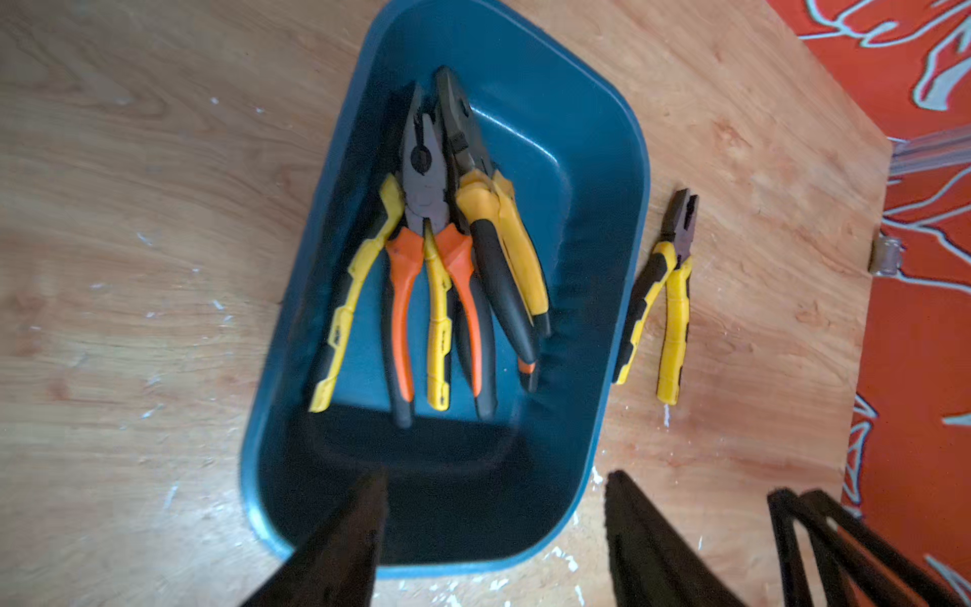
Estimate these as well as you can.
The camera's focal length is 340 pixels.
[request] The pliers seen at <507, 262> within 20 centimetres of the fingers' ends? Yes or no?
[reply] yes
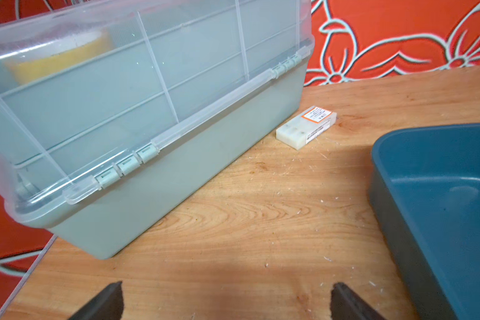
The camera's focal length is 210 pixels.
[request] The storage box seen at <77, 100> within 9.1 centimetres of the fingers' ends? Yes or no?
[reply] no
